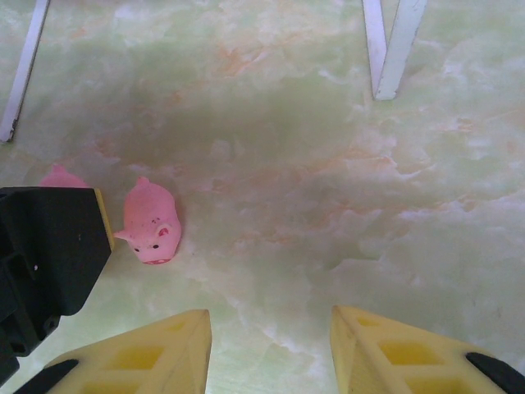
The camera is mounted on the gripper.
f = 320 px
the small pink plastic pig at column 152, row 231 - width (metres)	0.033
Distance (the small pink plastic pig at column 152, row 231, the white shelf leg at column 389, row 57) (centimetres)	15.7
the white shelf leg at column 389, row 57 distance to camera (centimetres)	16.4
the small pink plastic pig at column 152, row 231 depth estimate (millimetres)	176
